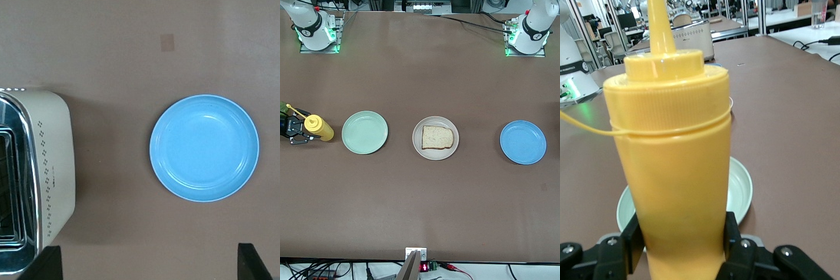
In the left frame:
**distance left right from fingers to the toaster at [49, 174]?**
Left 16.1 centimetres

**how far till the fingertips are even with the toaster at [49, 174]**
25.4 centimetres

